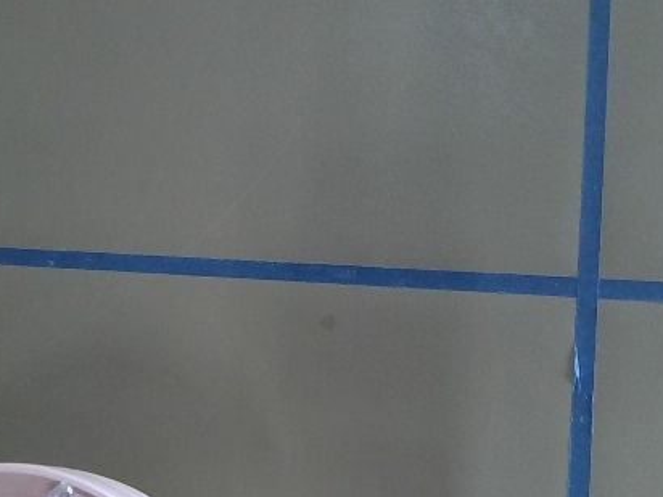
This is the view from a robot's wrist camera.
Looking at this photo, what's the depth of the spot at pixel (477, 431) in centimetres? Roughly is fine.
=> about 37 cm
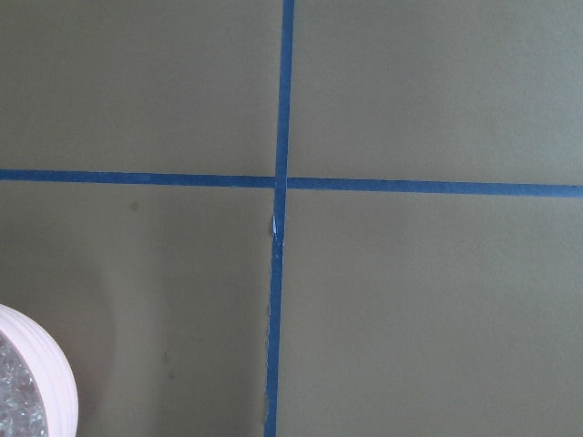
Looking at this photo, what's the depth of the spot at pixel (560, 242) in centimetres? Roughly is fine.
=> about 36 cm
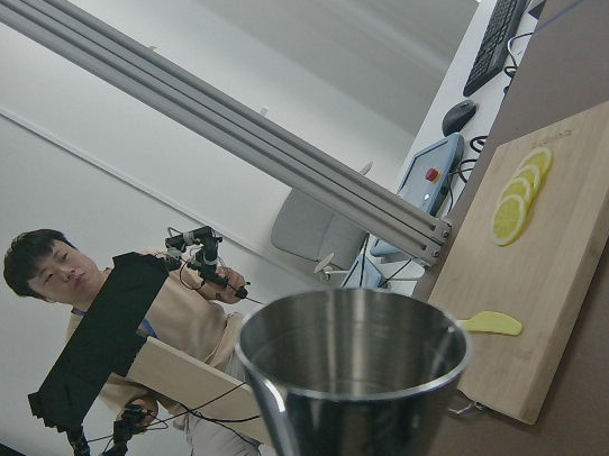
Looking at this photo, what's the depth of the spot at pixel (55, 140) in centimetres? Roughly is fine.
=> about 238 cm
